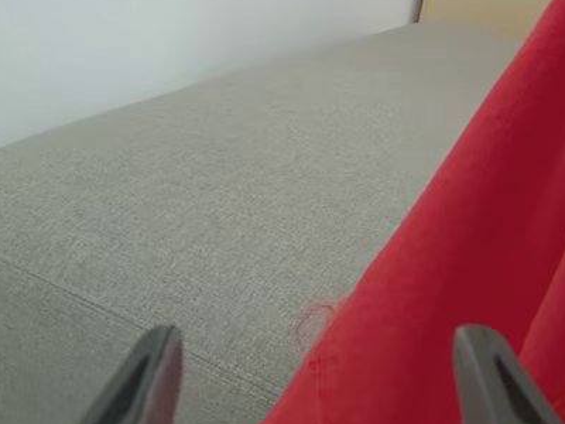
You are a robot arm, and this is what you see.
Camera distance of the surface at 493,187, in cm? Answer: 23.7cm.
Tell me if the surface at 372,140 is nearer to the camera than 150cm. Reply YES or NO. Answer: YES.
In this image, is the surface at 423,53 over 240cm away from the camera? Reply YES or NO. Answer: NO.
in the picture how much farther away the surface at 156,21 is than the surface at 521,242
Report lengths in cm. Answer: 64.3cm.
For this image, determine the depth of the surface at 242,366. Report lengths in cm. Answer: 39.4cm.
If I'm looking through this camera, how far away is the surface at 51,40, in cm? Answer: 75.3cm.
